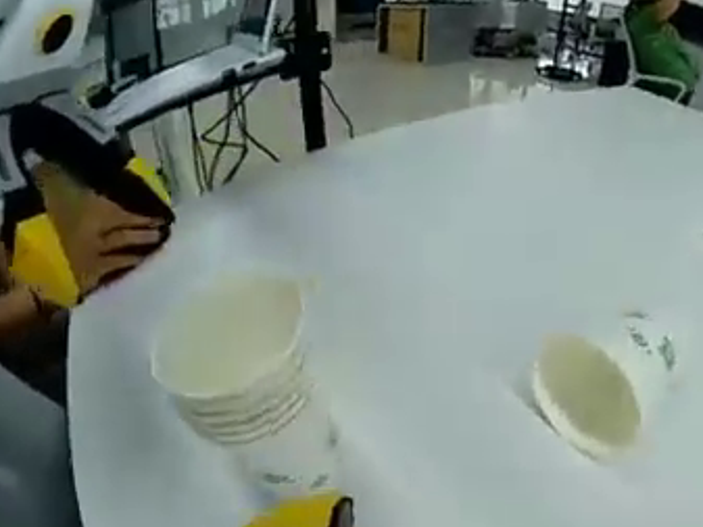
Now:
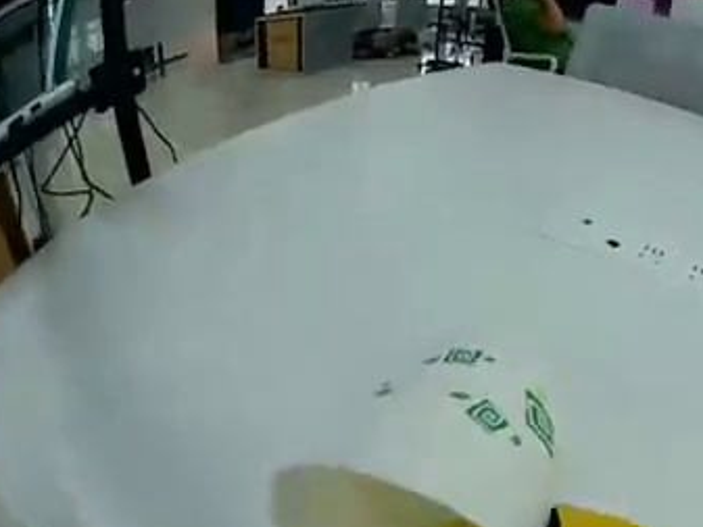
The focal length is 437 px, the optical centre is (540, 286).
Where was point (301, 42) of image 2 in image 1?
[423, 33]
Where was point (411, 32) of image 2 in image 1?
[531, 35]
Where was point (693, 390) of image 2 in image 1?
out of view
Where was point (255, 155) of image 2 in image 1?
[436, 141]
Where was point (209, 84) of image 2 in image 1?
hidden
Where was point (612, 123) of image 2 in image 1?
out of view
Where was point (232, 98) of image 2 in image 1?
[352, 78]
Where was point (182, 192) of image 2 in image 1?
[374, 161]
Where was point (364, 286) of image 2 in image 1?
[555, 255]
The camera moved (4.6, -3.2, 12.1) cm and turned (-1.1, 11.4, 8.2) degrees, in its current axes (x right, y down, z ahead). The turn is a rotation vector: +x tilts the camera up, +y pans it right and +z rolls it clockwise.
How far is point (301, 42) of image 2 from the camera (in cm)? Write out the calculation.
Match in image 1: (423, 33)
Lens distortion: too large to triangulate
Depth: about 328.1 cm
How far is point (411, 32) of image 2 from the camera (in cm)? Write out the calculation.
Match in image 1: (531, 35)
Lens distortion: too large to triangulate
Depth: about 429.1 cm
